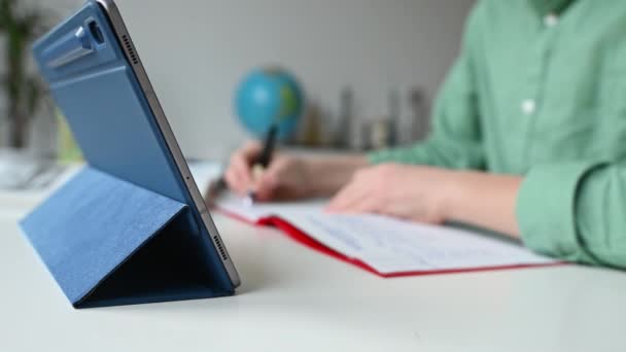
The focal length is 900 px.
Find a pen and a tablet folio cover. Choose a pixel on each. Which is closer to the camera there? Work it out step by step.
Pen: at (263, 161), depth: about 109.9 cm
Tablet folio cover: at (115, 244), depth: about 59.4 cm
Depths: 59.4 < 109.9
Answer: tablet folio cover
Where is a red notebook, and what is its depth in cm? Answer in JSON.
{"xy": [387, 239], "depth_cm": 78.0}
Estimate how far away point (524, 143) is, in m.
1.001
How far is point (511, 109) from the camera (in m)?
1.018
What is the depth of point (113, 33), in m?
0.559
